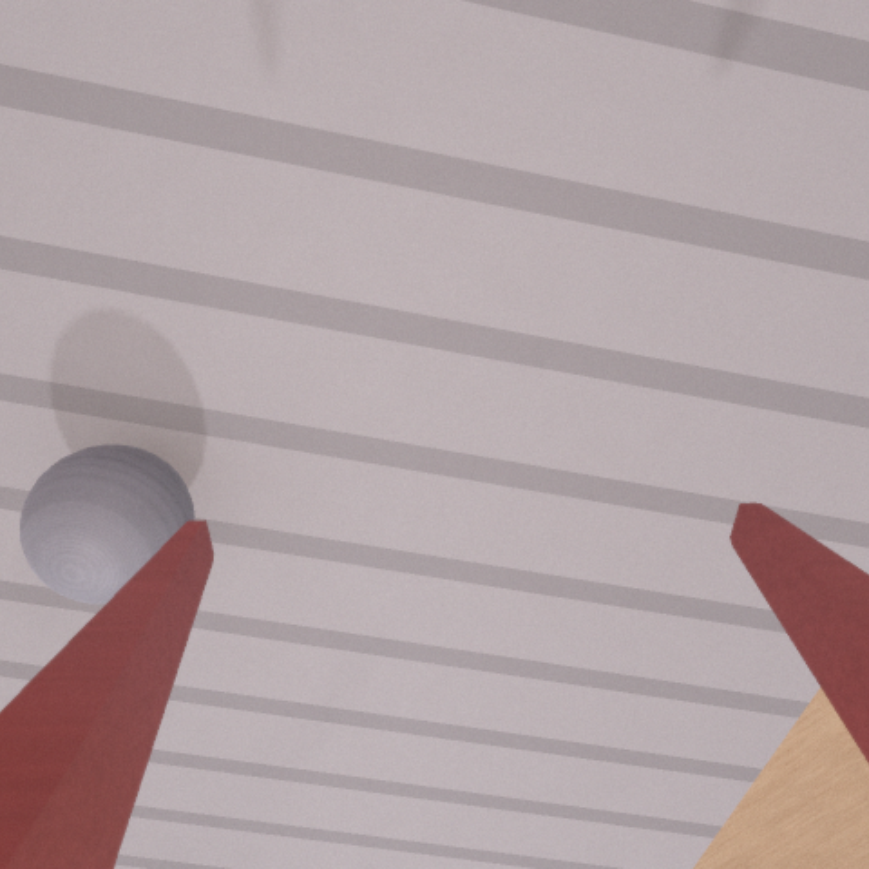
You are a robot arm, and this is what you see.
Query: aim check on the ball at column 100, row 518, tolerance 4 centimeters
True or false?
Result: false
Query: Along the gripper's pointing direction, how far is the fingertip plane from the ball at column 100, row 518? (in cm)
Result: 3.2
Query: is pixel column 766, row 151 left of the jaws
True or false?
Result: false
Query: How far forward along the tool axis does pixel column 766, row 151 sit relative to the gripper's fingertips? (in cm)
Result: 6.6
